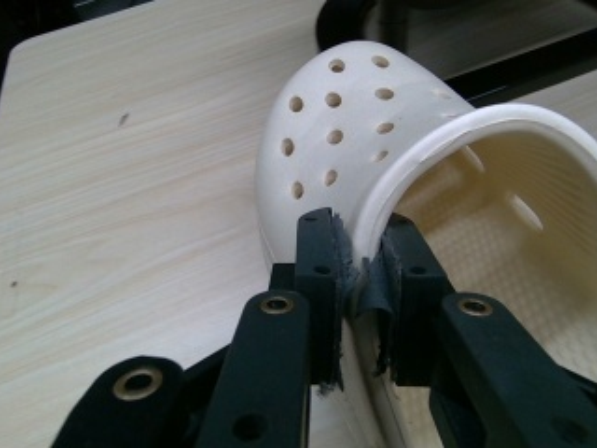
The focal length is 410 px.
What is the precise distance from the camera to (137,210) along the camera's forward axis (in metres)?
0.269

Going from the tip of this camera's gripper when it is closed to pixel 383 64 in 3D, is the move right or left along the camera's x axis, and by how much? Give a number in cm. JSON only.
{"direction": "right", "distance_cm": 2.1}

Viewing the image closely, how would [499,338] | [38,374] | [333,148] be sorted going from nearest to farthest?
[499,338] < [333,148] < [38,374]

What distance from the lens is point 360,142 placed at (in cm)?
13.1

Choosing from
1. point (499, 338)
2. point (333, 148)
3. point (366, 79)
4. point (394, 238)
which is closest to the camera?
point (499, 338)

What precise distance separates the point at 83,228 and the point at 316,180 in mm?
197

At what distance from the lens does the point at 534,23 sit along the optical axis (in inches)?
12.73

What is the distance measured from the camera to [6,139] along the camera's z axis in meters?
0.344

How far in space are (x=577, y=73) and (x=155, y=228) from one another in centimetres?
30.9

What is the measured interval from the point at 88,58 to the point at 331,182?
383 millimetres

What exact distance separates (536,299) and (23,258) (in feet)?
0.942

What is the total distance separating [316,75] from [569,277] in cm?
13.1

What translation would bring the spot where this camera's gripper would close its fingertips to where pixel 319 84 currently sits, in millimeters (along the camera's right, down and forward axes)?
(-7, -64, 53)

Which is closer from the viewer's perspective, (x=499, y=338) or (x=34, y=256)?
(x=499, y=338)

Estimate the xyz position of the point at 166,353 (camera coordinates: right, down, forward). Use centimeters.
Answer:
(-6.5, 6.5, 20.5)

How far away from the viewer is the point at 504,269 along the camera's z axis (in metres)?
0.166

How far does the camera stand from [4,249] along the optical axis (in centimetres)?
26.7

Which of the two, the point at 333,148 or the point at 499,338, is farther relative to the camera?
the point at 333,148

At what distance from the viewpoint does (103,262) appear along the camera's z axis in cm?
24.7

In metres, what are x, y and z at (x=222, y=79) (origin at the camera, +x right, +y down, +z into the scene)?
(-0.064, -0.124, 0.347)

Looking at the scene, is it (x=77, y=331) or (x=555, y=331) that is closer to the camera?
(x=555, y=331)

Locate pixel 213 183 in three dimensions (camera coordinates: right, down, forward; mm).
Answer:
(-56, -27, 271)

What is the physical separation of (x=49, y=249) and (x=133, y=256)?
6.0cm

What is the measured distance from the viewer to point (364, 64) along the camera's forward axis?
167mm

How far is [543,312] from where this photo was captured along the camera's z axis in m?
0.155

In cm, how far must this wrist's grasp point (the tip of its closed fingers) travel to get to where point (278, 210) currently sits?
4.0

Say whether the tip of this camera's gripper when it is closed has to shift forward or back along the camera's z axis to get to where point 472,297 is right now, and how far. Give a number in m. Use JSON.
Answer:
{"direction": "back", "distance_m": 0.039}
